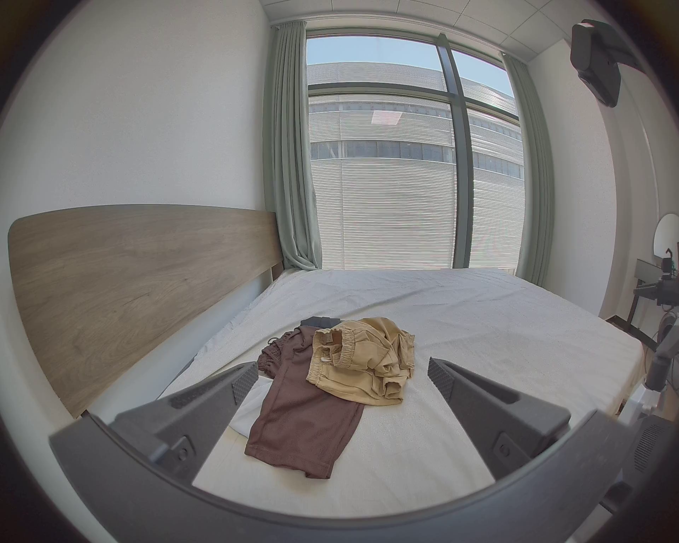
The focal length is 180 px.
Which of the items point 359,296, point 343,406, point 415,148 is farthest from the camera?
point 415,148

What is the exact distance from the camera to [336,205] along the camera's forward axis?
1480mm

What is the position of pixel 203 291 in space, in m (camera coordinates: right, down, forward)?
(-0.504, 0.073, 0.592)

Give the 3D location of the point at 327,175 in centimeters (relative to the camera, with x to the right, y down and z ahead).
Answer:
(-8.9, -80.2, 141.5)

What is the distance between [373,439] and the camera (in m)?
0.28

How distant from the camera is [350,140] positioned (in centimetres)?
134.5

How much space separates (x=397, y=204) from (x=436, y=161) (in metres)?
0.57

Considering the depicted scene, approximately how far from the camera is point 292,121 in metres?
1.13

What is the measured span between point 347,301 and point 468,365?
57.9 cm

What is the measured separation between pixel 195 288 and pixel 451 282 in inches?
54.00

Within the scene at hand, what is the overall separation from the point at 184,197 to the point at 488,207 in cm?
217.6

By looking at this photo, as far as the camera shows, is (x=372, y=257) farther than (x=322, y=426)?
Yes

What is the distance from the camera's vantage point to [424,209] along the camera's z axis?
4.913 feet

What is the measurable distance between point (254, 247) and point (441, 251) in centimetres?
157.4

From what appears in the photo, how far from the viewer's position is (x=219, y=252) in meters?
0.70

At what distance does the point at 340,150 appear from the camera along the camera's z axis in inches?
53.72

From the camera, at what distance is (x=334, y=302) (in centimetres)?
89.1

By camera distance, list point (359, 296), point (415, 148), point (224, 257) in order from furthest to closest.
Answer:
point (415, 148), point (359, 296), point (224, 257)

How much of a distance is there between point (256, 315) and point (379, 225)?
1.21 metres

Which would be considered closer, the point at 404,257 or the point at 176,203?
the point at 176,203

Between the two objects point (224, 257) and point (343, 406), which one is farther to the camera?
point (224, 257)

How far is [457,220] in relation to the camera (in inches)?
58.77

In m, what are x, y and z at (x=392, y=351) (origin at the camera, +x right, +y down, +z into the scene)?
(0.151, 0.224, 0.480)
